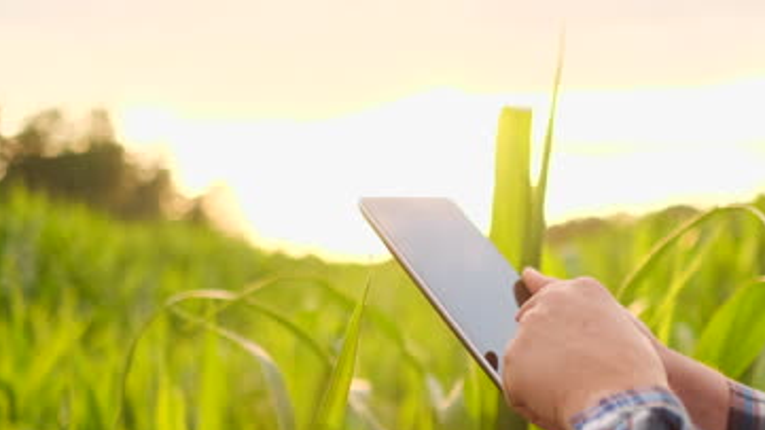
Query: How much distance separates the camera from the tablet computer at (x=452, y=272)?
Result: It's roughly 130 centimeters from the lens.
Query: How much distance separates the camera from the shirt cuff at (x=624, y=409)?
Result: It's roughly 100 centimeters from the lens.
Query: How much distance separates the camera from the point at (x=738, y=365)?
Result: It's roughly 163 centimeters from the lens.
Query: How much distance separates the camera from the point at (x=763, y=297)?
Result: It's roughly 163 centimeters from the lens.
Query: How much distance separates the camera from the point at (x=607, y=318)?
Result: It's roughly 108 centimeters from the lens.
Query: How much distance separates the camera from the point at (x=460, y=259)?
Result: It's roughly 132 centimeters from the lens.
